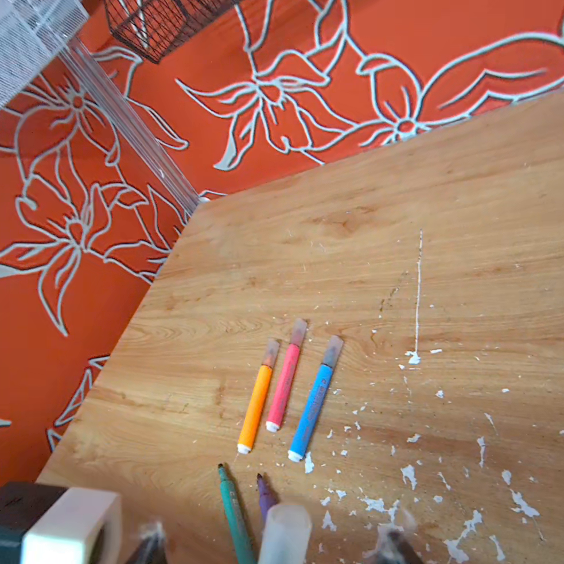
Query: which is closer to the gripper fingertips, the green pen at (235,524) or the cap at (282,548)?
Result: The cap
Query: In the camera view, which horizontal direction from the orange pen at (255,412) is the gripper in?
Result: Right
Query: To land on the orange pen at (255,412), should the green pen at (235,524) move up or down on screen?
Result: Up
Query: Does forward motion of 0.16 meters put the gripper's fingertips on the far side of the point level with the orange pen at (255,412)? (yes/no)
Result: No
